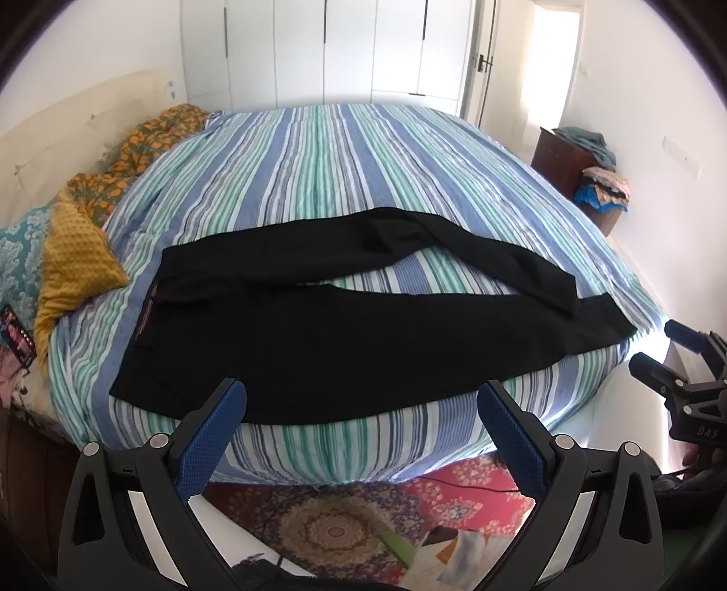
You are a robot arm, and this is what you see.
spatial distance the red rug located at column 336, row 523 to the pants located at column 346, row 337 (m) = 0.566
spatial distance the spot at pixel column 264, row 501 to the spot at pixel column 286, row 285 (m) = 0.599
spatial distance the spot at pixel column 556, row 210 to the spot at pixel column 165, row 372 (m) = 1.050
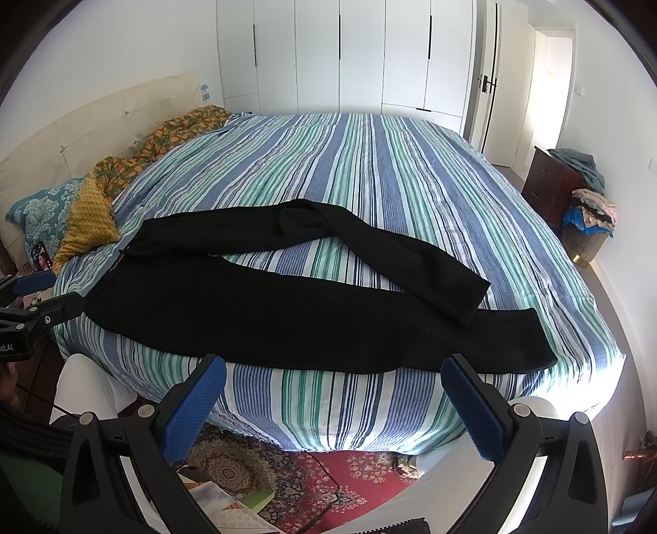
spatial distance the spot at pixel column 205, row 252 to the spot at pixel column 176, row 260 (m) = 0.068
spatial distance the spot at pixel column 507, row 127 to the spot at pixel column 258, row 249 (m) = 3.093
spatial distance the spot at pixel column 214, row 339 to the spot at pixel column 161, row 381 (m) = 0.135
